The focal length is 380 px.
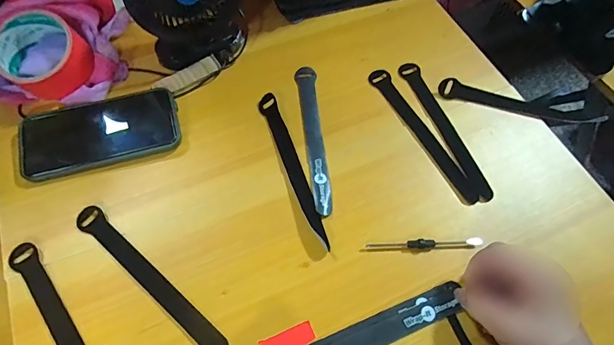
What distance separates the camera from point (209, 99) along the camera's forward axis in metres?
0.459

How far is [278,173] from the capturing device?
416 millimetres

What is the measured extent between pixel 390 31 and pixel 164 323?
43.7 centimetres

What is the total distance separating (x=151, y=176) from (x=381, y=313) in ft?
0.896

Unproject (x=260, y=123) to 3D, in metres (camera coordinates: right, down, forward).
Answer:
(-0.054, -0.057, 0.446)

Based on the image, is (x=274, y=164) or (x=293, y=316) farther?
(x=274, y=164)

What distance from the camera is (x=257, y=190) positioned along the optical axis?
41.0 centimetres

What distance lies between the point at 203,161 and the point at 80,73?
0.176 meters

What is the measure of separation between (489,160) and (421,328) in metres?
0.204

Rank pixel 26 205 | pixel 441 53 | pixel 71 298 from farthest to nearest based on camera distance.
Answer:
pixel 441 53, pixel 26 205, pixel 71 298

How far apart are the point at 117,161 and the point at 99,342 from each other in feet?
0.592

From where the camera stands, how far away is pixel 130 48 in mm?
495

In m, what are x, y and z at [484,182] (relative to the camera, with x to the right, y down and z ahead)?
(0.194, 0.010, 0.420)

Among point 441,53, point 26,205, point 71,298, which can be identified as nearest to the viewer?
point 71,298

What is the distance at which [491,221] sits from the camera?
0.395m

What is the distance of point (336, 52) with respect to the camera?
0.500 meters

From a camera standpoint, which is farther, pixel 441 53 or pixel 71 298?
pixel 441 53

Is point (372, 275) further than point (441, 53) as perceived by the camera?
No

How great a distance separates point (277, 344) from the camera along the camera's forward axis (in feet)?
1.115

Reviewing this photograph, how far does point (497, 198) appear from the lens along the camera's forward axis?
413mm

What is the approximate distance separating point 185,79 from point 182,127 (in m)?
0.066

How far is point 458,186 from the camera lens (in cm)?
41.8

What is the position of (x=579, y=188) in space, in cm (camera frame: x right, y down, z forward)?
(30.0, 1.8, 42.1)
